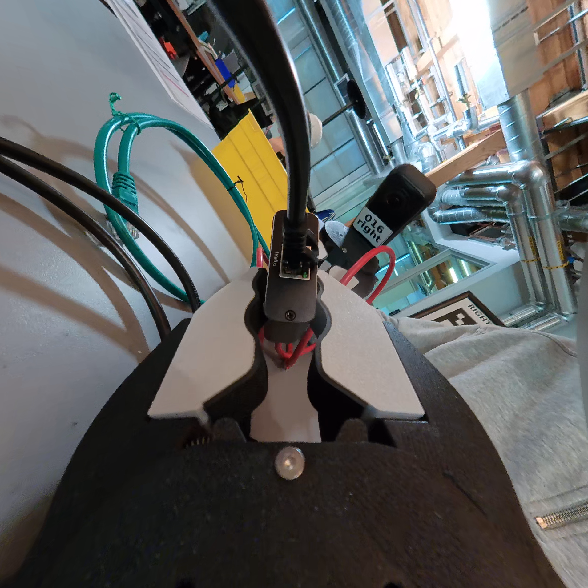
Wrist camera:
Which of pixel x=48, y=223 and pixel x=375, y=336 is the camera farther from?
That's pixel x=48, y=223.

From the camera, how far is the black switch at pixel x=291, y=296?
The black switch at pixel x=291, y=296 sits about 101 millimeters away.

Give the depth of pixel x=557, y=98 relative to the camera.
Approximately 2407 millimeters.

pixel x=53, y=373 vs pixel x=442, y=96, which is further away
Looks like pixel x=442, y=96.

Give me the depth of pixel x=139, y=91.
Its depth is about 305 millimeters.

